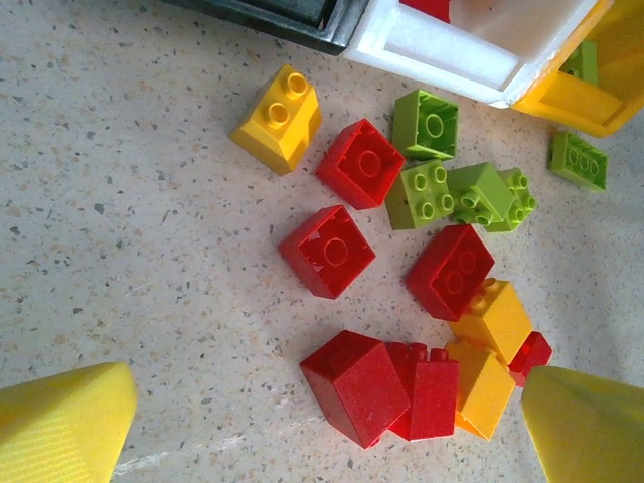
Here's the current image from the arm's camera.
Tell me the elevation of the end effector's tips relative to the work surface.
Approximately 95 mm.
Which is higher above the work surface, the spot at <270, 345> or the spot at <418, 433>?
The spot at <418, 433>.
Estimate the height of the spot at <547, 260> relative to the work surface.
Approximately 0 mm.
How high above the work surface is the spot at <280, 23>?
Approximately 31 mm.
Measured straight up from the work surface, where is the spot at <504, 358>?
Approximately 31 mm.
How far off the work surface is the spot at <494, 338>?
Approximately 31 mm.
